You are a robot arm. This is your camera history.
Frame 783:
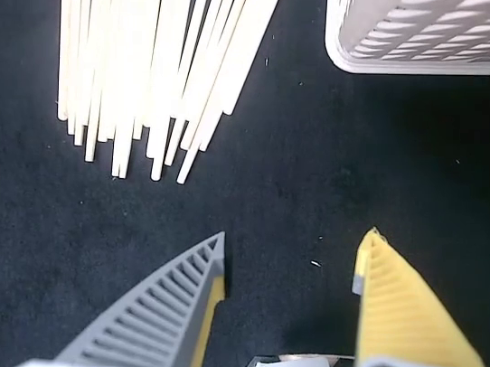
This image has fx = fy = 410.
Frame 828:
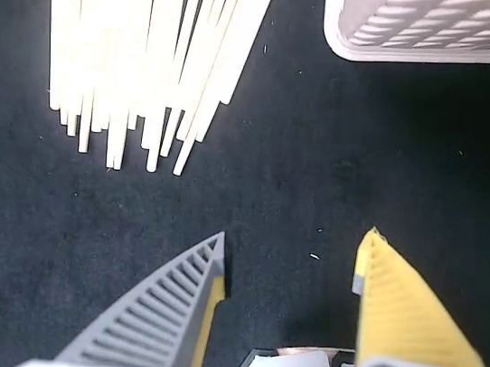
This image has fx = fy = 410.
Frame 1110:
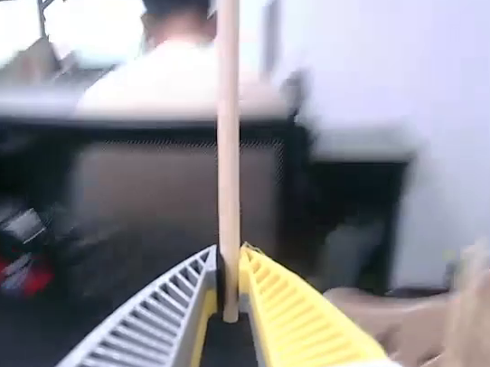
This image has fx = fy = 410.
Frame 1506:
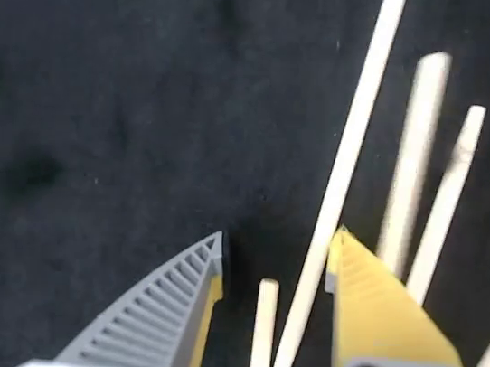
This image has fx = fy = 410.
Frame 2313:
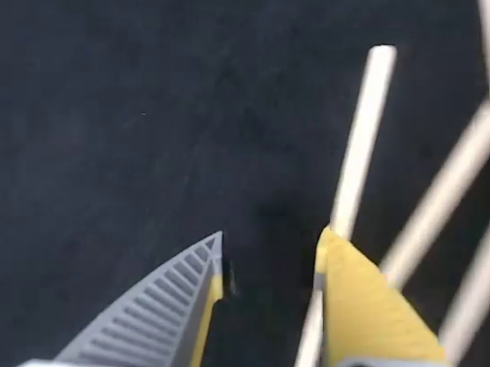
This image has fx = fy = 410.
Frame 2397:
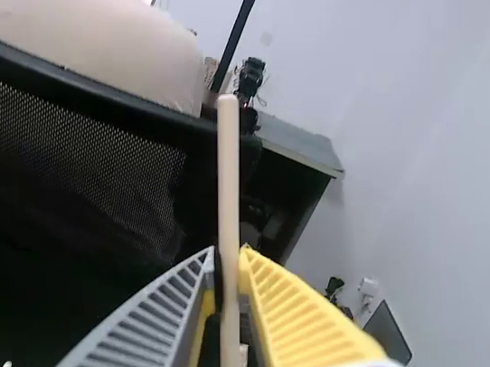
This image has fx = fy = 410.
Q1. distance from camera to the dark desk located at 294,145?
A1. 1.805 meters

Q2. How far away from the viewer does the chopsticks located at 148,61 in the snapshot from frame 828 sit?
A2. 0.244 meters

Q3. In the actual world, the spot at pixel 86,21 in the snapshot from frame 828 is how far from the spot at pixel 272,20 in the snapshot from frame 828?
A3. 0.109 meters

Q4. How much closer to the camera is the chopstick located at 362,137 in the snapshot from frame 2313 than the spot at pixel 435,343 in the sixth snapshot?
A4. 1.077 meters

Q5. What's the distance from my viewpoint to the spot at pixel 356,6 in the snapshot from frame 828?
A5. 0.166 meters

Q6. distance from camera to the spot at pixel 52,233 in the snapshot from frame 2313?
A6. 0.152 meters

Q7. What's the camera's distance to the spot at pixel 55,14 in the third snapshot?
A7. 1.926 meters

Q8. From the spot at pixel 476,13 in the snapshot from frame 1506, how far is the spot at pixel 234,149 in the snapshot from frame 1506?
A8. 0.088 meters

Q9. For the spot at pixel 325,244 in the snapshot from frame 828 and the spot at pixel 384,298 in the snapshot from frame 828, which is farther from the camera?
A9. the spot at pixel 325,244 in the snapshot from frame 828

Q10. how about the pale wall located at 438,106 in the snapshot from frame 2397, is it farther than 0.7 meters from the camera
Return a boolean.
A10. true

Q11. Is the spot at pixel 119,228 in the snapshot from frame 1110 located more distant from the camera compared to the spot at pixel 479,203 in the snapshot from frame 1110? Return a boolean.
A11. false

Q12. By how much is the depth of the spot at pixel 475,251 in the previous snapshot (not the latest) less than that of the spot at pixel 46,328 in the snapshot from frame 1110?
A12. 0.322 meters

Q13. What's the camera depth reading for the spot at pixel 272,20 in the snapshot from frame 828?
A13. 0.237 meters

